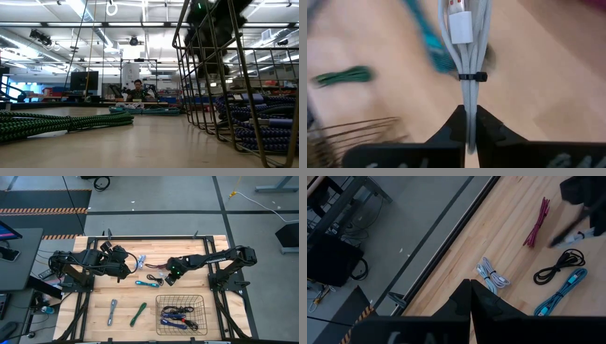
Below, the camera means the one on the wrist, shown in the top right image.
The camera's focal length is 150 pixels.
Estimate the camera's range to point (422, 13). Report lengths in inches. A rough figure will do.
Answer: I'd say 8 in.
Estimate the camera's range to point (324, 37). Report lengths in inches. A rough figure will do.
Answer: I'd say 13 in.
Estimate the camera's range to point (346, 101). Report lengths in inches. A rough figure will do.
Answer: I'd say 12 in.
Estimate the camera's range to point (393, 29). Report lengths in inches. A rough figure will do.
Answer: I'd say 9 in.
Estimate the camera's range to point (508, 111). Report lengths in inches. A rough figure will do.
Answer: I'd say 7 in.
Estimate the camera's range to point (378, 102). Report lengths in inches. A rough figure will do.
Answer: I'd say 10 in.
